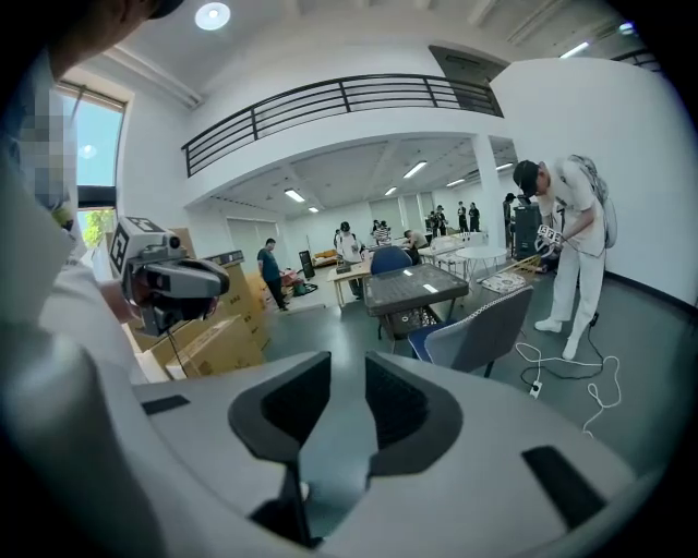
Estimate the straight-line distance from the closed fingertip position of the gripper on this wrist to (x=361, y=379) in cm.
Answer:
145.2

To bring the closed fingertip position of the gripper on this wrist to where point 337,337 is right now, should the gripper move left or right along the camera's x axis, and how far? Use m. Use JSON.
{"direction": "left", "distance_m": 0.117}

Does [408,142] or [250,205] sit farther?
[250,205]

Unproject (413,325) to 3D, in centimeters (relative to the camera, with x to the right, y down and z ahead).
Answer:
(50.9, 38.7, 118.2)

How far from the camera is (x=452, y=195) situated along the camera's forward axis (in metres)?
5.051

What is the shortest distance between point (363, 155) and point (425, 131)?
1.428m

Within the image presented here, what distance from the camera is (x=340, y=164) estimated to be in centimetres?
327.8

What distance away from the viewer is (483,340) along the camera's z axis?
0.453 meters

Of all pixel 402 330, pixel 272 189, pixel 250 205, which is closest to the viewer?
pixel 402 330

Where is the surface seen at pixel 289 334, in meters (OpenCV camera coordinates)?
(-0.866, 0.888, 2.314)

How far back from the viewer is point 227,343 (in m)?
1.019

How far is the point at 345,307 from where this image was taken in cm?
280.8

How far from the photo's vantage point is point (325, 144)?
2.029m

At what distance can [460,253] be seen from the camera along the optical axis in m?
1.474

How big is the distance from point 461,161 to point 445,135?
9.577ft

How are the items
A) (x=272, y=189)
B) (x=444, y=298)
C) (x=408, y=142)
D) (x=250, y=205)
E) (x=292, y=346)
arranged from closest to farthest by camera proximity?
(x=444, y=298) < (x=292, y=346) < (x=408, y=142) < (x=272, y=189) < (x=250, y=205)

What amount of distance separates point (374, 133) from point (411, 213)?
3.779m

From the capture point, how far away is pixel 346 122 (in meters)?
1.928

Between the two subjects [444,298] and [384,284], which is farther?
[384,284]

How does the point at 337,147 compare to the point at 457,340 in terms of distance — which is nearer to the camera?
the point at 457,340

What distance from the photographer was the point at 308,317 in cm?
274.8

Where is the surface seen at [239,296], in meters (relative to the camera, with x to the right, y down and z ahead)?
(-1.291, 0.265, 1.757)

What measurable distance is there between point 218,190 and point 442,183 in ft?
21.191

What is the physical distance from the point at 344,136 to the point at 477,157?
8.152 ft

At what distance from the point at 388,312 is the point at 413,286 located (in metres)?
0.288

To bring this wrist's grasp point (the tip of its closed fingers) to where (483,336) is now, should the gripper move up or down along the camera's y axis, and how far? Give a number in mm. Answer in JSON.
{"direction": "down", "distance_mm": 154}

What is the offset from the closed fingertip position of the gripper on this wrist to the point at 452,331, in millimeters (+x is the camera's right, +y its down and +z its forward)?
(340, 129, 351)
